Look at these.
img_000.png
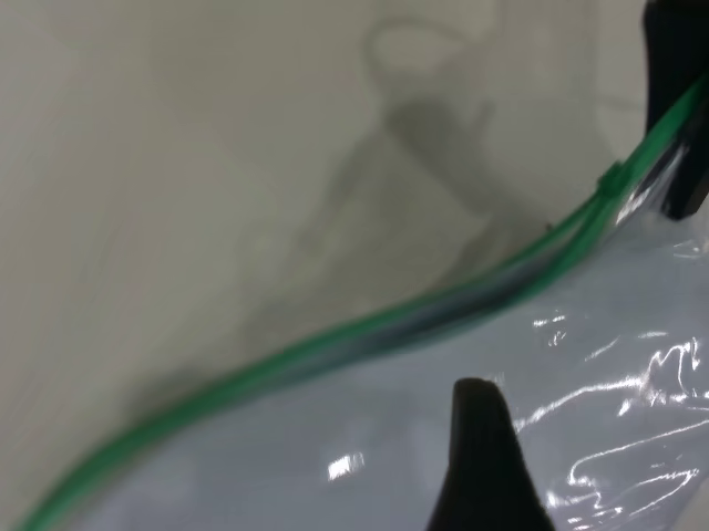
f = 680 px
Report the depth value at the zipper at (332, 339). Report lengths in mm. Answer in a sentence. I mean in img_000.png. Relative to the camera, the zipper at (332, 339) sits at a depth of 336 mm.
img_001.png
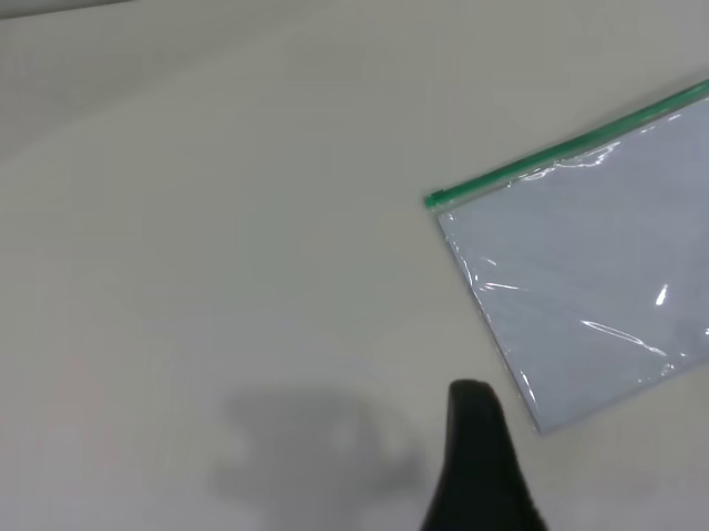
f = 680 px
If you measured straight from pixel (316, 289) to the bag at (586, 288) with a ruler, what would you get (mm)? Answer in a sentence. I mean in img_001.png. The estimated distance from the bag at (586, 288) to pixel (316, 289) is 245 mm.
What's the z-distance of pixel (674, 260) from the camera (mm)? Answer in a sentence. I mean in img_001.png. The distance from the camera to pixel (674, 260) comes out to 625 mm.
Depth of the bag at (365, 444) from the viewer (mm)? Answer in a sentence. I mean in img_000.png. The range from the camera to the bag at (365, 444) is 327 mm.
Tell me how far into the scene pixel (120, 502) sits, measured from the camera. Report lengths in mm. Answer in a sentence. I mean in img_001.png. Pixel (120, 502) appears at a camera distance of 581 mm.
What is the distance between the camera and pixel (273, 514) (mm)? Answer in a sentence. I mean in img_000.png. Pixel (273, 514) appears at a camera distance of 316 mm.
